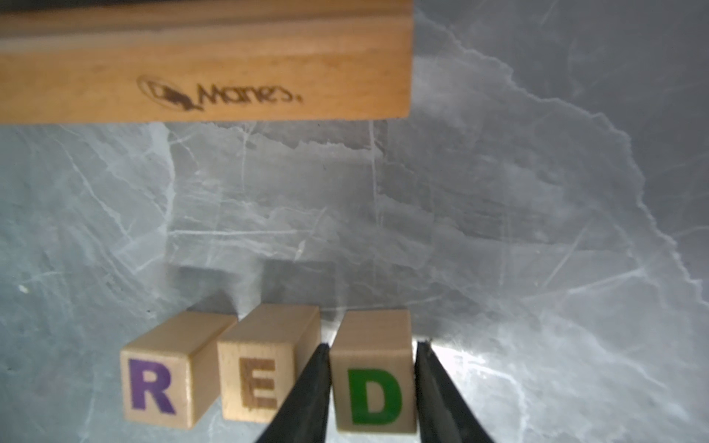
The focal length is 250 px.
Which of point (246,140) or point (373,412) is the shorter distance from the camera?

point (373,412)

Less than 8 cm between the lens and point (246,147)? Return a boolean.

false

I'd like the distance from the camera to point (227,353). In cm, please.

9.1 cm

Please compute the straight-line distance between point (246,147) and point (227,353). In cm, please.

7.9 cm

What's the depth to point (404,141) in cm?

10.5 cm

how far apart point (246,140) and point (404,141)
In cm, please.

7.1 cm

